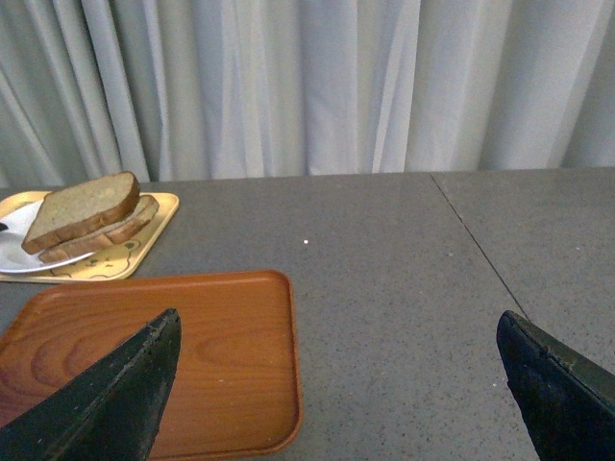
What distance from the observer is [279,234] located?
561 mm

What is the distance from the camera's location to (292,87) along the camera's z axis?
0.647 metres

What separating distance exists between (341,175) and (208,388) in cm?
47.9

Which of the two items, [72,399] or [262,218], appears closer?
[72,399]

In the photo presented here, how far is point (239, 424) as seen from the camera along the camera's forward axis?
0.318 m

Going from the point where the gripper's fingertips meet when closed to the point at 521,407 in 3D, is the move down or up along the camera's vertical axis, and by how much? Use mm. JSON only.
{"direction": "down", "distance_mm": 18}

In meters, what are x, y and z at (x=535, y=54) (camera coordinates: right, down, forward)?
(0.373, -0.297, 0.621)

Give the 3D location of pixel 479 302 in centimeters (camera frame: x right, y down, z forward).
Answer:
(19.8, 7.7, 43.9)

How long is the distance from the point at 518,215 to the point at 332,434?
464 millimetres

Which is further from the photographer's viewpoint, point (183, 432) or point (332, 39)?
point (332, 39)

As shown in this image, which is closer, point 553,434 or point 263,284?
point 553,434

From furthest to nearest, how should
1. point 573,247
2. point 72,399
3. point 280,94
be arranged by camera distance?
1. point 280,94
2. point 573,247
3. point 72,399

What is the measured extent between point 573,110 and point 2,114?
993mm

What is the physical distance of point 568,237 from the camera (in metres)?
0.546

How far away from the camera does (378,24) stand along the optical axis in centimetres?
56.9

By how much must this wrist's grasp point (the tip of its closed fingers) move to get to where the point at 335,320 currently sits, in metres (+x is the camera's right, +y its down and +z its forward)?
(0.023, 0.071, 0.318)

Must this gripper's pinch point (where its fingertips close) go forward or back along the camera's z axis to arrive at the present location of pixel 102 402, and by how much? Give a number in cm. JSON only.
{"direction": "back", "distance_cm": 3.3}

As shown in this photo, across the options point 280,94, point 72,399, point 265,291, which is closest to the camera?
point 72,399

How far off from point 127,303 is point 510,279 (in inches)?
18.20

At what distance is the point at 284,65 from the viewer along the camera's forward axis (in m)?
0.627

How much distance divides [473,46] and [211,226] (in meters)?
0.491

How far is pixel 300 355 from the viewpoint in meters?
0.378

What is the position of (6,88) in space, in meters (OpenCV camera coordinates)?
(-0.487, -0.237, 0.612)

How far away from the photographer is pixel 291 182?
2.302ft

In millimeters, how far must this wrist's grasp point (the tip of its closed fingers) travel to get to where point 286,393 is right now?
272

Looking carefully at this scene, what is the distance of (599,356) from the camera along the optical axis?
1.228 feet

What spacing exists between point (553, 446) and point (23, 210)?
73.2cm
